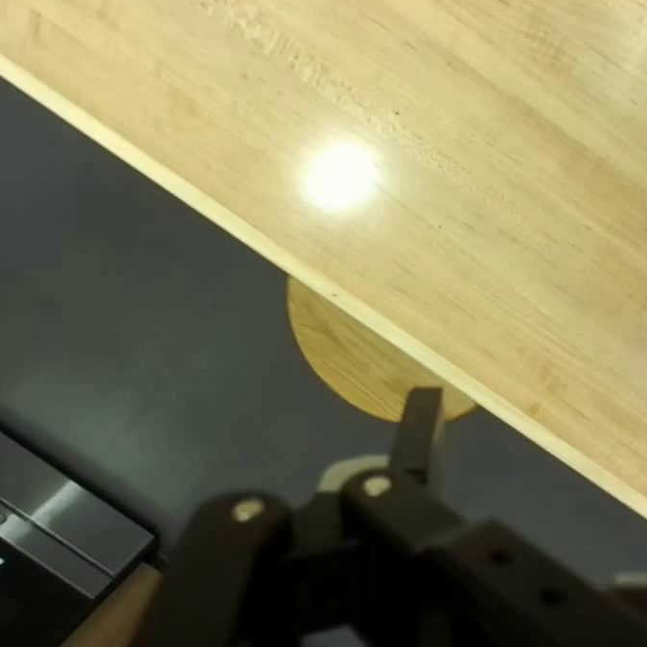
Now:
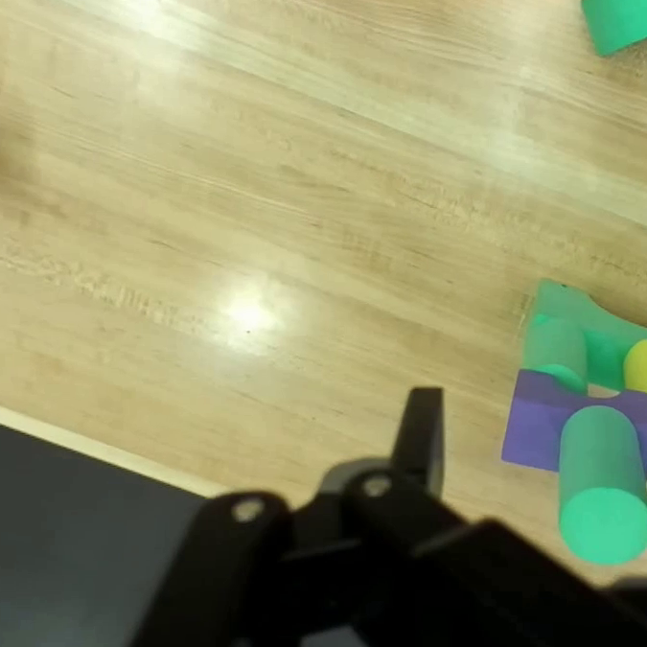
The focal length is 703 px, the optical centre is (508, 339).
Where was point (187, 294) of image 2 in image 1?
[342, 54]
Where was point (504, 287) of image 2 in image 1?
out of view
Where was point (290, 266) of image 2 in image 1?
[462, 46]
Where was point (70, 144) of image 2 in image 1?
out of view
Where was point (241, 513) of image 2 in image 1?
on the gripper
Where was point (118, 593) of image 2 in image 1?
[171, 400]
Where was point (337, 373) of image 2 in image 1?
[479, 182]
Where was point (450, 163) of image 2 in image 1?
out of view
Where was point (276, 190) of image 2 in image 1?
out of view
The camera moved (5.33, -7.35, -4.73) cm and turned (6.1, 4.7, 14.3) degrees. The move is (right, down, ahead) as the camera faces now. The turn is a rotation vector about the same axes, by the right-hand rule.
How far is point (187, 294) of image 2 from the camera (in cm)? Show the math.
Match in image 1: (342, 54)
Lens distortion: small
Corrected for the turn = (342, 54) rotated by (-6.1, -4.7, -14.3) degrees = (231, 187)
Parallax in y = 187 - 294 = -107 px
Pixels from centre = 187 - 339 = -152 px
Depth = (focal length * move down - pixels from centre * move ahead) / parallax = (703 * (-7.35) - (-152) * (-4.73)) / (-107) = (-5167.05 - 718.96) / (-107) = -5886.01 / (-107) = 55.0 cm
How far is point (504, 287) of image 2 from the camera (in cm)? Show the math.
Match in image 1: out of view, so can't triangulate
Depth by eye ~ 52.3 cm
